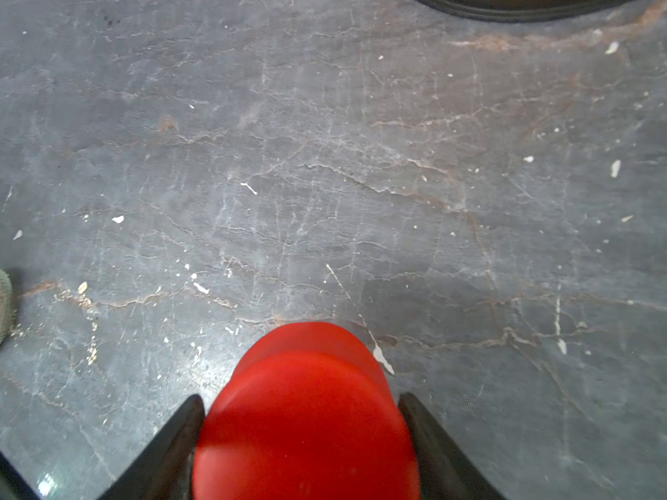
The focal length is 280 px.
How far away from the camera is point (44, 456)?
0.180 metres

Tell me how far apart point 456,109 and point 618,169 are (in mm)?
84

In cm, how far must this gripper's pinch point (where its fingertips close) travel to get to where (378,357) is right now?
7.4

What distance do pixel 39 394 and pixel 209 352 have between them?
151mm

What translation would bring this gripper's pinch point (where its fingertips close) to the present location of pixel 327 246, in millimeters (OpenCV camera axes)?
(5, -52, 82)

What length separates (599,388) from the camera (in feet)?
0.473

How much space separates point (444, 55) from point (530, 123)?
6.6 cm

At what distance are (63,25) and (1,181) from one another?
17.2cm

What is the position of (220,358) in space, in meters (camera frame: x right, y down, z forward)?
(-0.074, 0.065, 0.174)

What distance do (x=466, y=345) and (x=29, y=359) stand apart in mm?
317

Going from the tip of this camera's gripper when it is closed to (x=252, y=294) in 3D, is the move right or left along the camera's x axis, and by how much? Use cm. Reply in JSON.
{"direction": "left", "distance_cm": 4.3}

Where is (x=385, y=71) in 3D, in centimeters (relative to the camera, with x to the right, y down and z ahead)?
(3.4, -11.3, 19.4)

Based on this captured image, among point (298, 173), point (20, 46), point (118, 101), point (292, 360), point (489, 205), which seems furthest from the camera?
point (20, 46)

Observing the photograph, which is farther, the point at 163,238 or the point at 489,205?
the point at 163,238

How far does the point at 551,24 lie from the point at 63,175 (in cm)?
38.4

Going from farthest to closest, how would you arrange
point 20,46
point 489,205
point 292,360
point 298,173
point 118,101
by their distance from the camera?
1. point 20,46
2. point 118,101
3. point 298,173
4. point 489,205
5. point 292,360

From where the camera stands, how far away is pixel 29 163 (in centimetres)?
24.0

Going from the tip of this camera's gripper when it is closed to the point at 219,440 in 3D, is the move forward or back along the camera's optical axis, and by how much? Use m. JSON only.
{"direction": "back", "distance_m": 0.022}

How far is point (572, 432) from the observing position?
0.142 metres

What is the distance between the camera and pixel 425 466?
0.079 metres

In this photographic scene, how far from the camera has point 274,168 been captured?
19.4cm

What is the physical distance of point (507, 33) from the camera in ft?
0.605

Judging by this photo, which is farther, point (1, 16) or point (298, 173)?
point (1, 16)

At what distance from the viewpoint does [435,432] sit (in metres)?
0.078

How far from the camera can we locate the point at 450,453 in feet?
0.234

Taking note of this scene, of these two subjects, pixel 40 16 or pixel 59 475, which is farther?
pixel 40 16

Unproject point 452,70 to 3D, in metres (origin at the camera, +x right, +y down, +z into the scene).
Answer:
(0.074, -0.106, 0.186)
